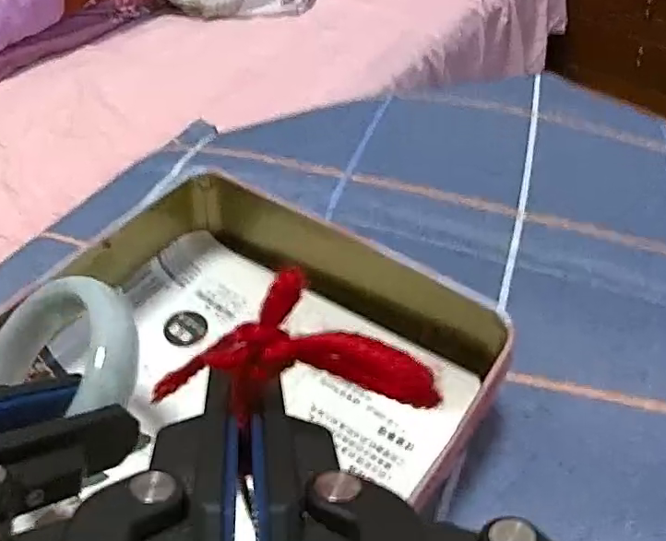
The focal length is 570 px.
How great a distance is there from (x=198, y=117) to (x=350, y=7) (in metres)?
0.395

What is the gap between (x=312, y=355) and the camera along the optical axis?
0.321ft

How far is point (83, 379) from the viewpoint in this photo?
0.456ft

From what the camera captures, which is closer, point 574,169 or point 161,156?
point 574,169

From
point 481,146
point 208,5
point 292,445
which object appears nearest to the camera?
point 292,445

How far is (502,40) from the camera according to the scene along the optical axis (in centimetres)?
100.6

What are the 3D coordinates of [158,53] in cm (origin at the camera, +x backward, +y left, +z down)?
(-76.0, 25.1, -31.9)

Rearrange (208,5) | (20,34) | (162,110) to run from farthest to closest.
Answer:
(208,5) > (20,34) > (162,110)

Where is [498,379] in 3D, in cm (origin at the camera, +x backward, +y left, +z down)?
(-16.7, -5.1, 3.3)

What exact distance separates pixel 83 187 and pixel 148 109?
0.517ft

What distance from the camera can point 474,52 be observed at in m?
0.921

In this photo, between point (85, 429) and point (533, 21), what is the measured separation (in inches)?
51.15

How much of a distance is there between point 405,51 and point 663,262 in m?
0.603

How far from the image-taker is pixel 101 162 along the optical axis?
0.567 m

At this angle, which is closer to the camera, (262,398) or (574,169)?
(262,398)

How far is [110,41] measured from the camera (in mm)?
813

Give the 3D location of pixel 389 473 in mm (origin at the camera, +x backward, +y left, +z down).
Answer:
(-187, -21, 70)

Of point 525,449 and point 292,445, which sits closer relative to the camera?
point 292,445

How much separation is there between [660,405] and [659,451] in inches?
0.81

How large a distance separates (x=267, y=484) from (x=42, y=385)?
0.262ft

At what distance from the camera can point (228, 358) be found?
105 mm

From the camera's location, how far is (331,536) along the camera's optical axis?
0.076 meters

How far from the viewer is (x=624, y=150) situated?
29.9 cm
